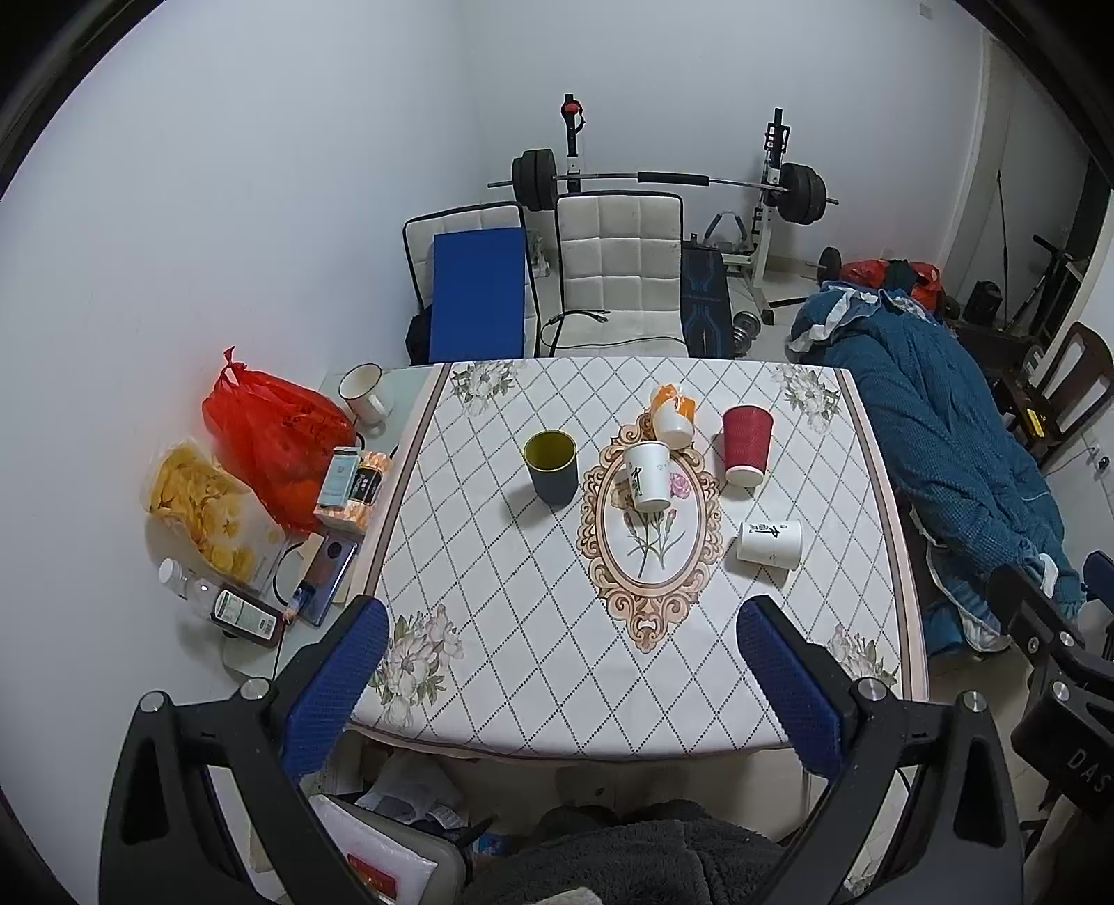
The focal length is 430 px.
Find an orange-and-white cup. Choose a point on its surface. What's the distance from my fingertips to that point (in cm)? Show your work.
Where the fingertips would meet: pixel (559, 585), depth ≈ 13.1 cm
Orange-and-white cup: pixel (670, 410), depth ≈ 65.9 cm
Forward = object depth - fingertip depth = 65.9 - 13.1 = 52.8 cm
Right of the fingertips ≈ 17.6 cm
Down from the fingertips ≈ -13.5 cm
Straight-line distance = √(forward² + right² + down²) = √(52.8² + 17.6² + (-13.5)²) = 57.3 cm
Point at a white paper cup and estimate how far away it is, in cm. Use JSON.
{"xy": [775, 545], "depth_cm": 52.7}
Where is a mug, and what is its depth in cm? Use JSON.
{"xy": [361, 388], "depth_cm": 76.6}
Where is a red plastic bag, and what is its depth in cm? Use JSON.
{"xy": [276, 431], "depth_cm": 60.8}
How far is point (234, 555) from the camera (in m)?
0.545
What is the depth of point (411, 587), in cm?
61.0
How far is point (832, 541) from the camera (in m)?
0.574
